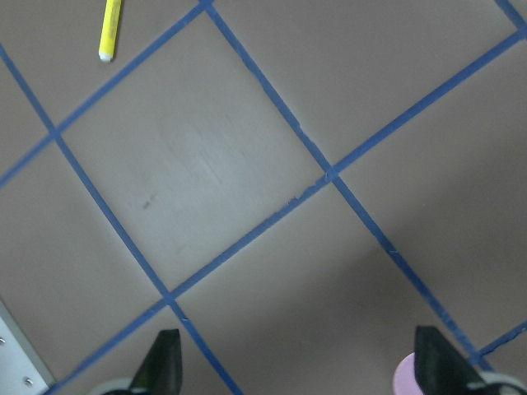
Which way should you move, and how far in each direction, so you point directly at the yellow pen located at (107,47)?
1: right by 0.20 m, down by 0.20 m
2: left by 0.20 m, up by 0.20 m
3: left by 0.20 m, down by 0.20 m
4: right by 0.20 m, up by 0.20 m
Answer: 2
How far must I push the gripper forward so the fingertips line up with the yellow pen located at (107,47)?
1: 0.18 m
2: 0.11 m
3: 0.31 m
Answer: 3
